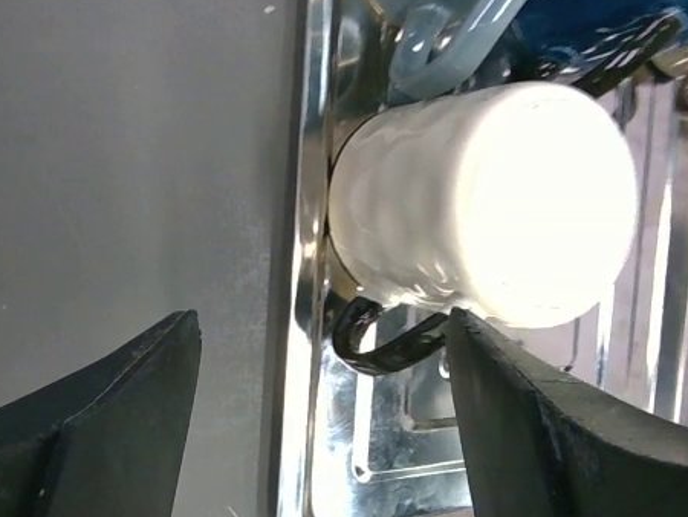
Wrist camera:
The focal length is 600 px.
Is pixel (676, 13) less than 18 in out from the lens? yes
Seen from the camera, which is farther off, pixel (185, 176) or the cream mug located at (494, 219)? pixel (185, 176)
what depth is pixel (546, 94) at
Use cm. 19 cm
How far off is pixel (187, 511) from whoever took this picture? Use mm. 240 mm
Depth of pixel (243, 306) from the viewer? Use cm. 24 cm
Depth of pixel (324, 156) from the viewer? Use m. 0.25 m
